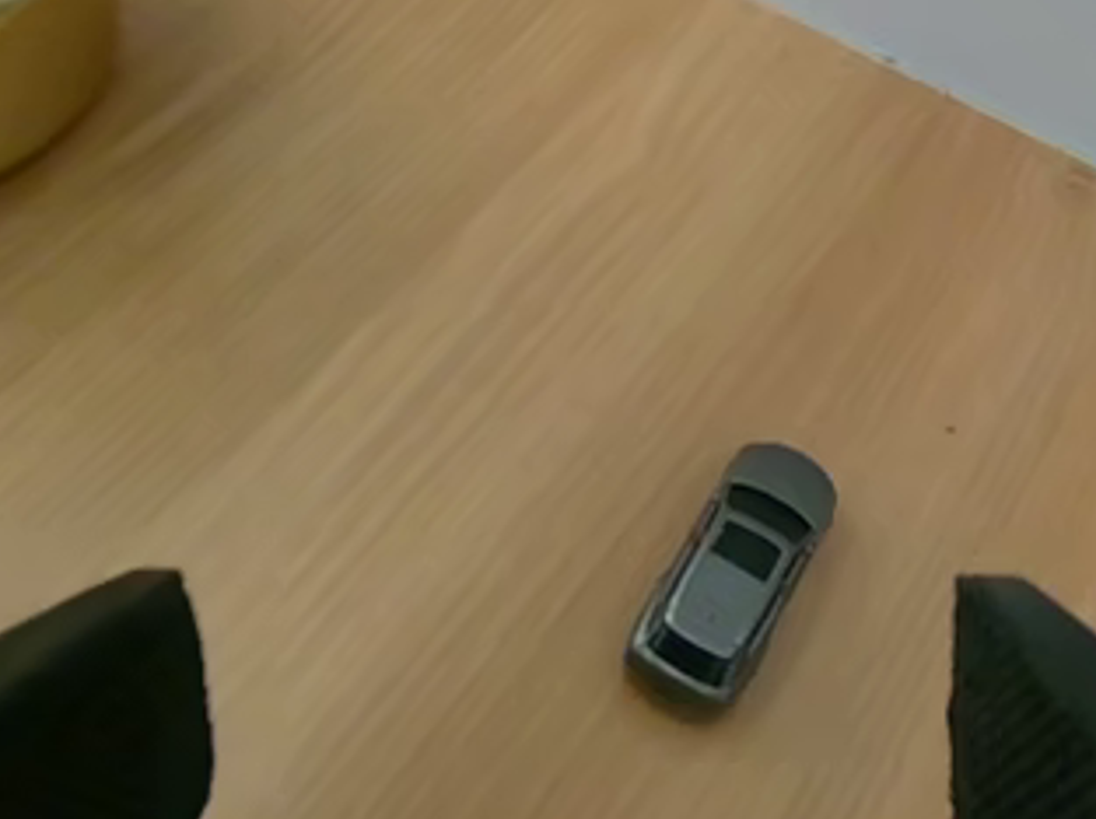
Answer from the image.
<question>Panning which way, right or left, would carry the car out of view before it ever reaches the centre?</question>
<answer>Left.</answer>
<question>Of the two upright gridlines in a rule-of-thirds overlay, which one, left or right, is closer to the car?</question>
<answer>Right.</answer>
